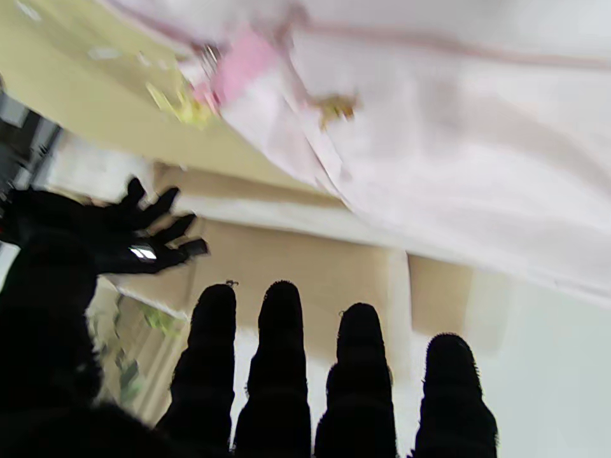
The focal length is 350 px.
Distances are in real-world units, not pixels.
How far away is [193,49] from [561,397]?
1.868 ft

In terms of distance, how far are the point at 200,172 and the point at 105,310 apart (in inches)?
14.88

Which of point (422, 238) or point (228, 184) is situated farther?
point (228, 184)

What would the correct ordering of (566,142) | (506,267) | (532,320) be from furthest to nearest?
(532,320)
(506,267)
(566,142)

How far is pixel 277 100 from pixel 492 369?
0.427m

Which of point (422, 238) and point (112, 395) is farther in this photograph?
point (112, 395)

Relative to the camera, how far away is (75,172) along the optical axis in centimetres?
101.0

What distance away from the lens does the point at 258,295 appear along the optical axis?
617 mm

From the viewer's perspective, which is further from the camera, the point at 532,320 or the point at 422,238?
the point at 532,320

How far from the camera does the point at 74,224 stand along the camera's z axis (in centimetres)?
30.4

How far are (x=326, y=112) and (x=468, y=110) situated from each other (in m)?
0.102

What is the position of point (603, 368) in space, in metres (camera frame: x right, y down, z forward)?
(0.352, 0.166, 0.430)

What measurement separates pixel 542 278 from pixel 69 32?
54.3 cm

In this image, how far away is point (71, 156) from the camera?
1011 millimetres

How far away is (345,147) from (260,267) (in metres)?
0.395

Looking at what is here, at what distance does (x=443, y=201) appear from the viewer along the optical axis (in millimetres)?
282

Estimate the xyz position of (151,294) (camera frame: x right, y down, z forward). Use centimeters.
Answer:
(-32.7, 13.9, 70.9)

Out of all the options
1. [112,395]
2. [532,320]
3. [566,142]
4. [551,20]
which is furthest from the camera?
[112,395]

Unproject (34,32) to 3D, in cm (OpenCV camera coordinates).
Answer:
(-34.1, -24.7, 41.1)

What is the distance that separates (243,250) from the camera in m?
0.676

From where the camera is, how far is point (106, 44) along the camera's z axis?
393 millimetres

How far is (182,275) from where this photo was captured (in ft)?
2.302

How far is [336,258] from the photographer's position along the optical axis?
1.958 feet
